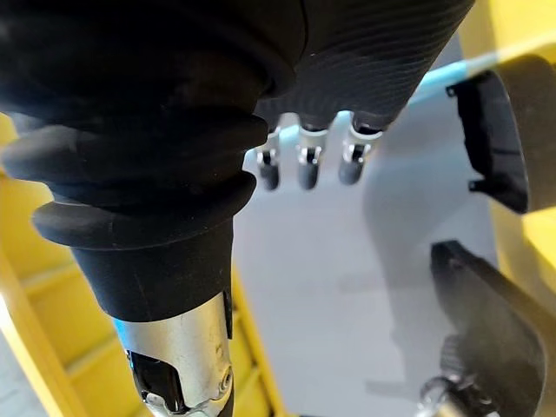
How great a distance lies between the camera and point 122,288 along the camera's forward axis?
63mm

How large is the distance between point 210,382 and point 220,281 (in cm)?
3.4

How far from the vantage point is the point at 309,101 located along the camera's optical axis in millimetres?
94

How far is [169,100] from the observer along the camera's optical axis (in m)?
0.04

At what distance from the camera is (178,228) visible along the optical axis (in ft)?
0.17

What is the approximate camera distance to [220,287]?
7.4cm

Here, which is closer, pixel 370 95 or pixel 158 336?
pixel 158 336

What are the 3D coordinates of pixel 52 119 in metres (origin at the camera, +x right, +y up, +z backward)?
(-0.036, 0.016, -0.042)

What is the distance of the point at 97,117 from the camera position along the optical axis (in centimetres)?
4.3

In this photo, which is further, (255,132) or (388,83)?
(388,83)

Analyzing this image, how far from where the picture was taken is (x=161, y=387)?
0.08 meters

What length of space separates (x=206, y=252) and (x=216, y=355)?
3.5cm

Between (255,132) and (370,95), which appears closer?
(255,132)

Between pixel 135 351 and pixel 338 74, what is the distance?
3.71 inches

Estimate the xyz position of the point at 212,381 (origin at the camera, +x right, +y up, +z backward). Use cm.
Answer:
(-1.8, -5.0, -8.0)

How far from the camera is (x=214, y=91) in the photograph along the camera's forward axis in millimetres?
49

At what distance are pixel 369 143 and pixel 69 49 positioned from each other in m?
0.15

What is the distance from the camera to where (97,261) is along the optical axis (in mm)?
61

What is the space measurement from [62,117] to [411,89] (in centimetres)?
10.8

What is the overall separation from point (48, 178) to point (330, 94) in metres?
0.08

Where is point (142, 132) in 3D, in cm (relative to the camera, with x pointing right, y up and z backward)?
(-2.2, 1.5, -4.5)
